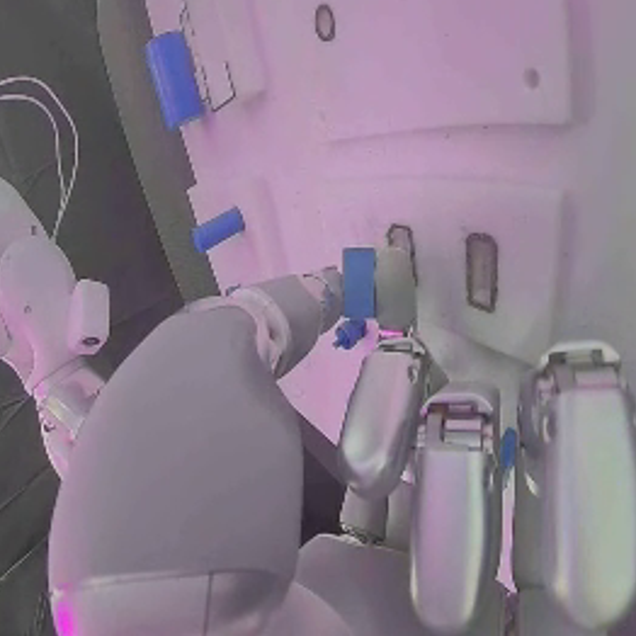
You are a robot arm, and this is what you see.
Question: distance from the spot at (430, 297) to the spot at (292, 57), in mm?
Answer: Around 112 mm.

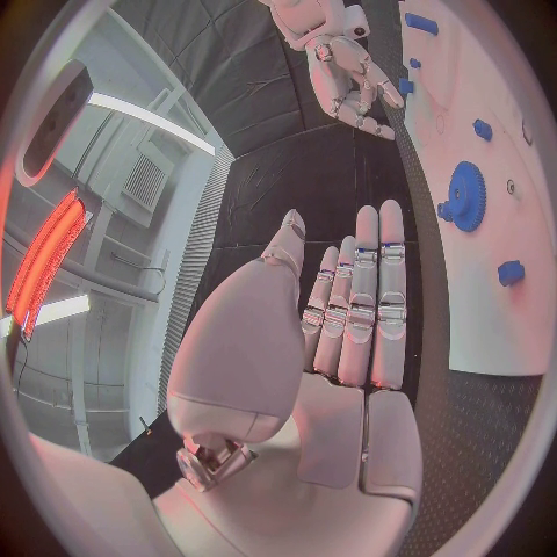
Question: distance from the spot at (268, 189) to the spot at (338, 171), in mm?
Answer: Around 479 mm.

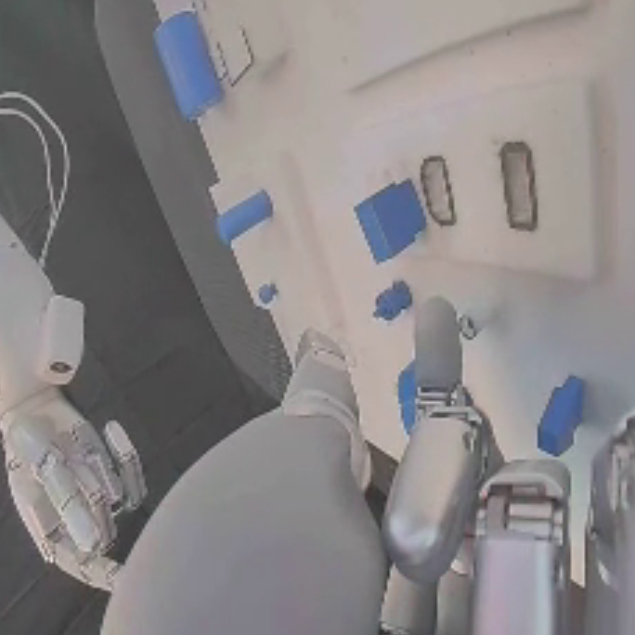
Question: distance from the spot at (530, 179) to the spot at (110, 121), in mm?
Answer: Around 1090 mm.

